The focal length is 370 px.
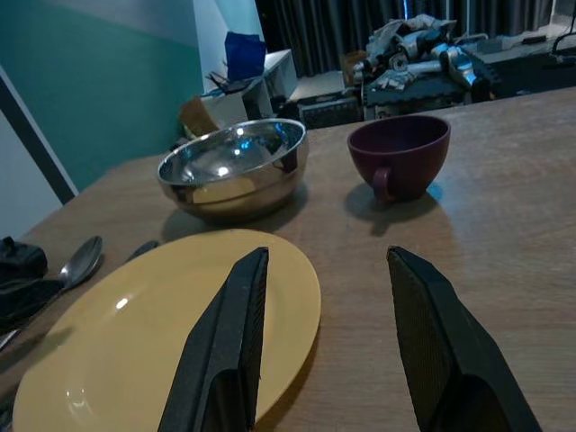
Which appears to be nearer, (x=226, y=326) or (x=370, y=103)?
(x=226, y=326)

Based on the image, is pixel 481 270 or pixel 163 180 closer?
pixel 481 270

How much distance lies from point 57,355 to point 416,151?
34.1 centimetres

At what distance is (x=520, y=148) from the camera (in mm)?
409

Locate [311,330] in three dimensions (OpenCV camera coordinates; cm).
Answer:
(1.6, 7.9, 23.7)

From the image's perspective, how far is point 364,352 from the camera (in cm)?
23.4

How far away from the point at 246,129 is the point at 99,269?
0.824ft

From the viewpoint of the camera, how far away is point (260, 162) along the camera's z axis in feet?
1.550

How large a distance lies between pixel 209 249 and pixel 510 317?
10.16 inches

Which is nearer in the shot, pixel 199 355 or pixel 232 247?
pixel 199 355

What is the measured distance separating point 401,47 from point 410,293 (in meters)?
1.869

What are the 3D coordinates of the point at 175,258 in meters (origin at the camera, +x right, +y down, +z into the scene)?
(-0.111, 0.048, 0.361)

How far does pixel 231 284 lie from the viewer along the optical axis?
0.083m

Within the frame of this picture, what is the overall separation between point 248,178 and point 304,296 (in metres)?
0.147

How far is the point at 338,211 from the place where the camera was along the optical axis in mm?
393

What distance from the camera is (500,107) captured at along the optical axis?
0.515 meters

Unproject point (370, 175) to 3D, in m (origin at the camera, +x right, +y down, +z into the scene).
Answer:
(0.082, -0.035, 0.359)

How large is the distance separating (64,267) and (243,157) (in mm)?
245

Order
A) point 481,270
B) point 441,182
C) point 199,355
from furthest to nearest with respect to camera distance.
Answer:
point 441,182 > point 481,270 > point 199,355

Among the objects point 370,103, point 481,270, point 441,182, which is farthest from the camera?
point 370,103

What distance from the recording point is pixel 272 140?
0.476 m

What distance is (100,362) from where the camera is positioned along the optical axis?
0.912 ft

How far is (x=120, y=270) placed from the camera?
1.165 feet
